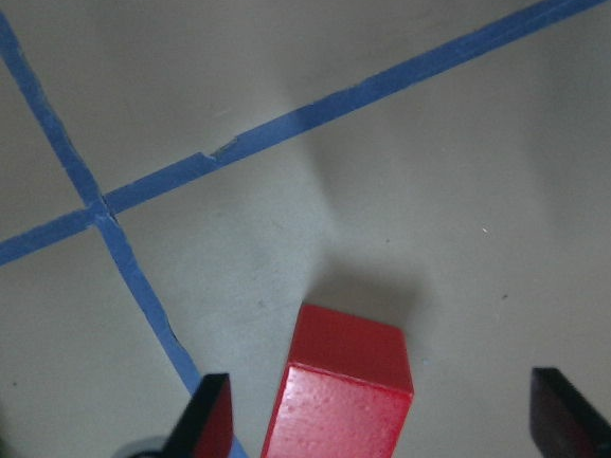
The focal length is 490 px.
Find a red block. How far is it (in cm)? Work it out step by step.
Location: (346, 391)
Edge pixels: (282, 379), (407, 413)
Size in the image = sqrt((407 - 282)^2 + (413 - 379)^2) = 130 px
True size: about 4.9 cm
Distance from the camera = focal length * true size / size in the image = 490 * 4.9 / 130 = 18.5 cm
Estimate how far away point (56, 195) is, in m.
0.220
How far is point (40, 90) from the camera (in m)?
0.208
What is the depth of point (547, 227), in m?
0.215
